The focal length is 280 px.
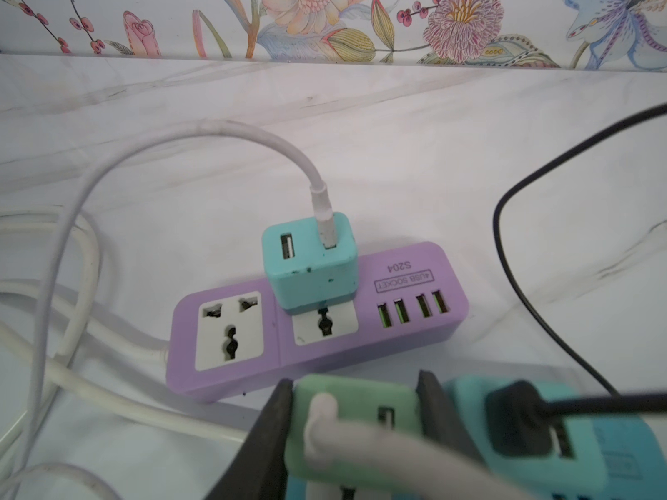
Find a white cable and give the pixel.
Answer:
(212, 126)

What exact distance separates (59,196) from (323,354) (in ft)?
0.878

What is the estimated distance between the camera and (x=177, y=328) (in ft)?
0.490

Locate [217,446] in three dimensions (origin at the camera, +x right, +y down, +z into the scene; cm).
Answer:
(-5.8, 9.3, 14.7)

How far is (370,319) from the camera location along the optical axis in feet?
0.480

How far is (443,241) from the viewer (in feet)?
0.664

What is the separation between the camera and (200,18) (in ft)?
1.222

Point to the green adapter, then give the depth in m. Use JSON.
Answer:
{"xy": [361, 395], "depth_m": 0.086}

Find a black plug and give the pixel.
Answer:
(515, 427)

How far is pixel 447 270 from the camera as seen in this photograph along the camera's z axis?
0.156 meters

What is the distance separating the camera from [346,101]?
0.310 m

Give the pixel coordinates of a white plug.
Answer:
(321, 427)

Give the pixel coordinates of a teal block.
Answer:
(585, 451)

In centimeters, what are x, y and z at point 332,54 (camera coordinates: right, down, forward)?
(0.0, -25.7, 38.5)

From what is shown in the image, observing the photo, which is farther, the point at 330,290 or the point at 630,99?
the point at 630,99

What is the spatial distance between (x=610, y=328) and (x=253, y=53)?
0.480 m

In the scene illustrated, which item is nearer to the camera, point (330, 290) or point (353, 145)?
point (330, 290)

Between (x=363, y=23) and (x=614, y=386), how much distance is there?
414 millimetres

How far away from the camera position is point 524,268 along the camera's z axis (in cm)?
18.8

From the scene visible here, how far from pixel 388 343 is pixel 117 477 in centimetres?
14.3

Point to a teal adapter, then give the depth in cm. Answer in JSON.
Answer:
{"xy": [310, 259], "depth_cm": 11.9}

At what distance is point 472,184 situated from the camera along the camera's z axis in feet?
0.757

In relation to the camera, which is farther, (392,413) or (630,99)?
(630,99)
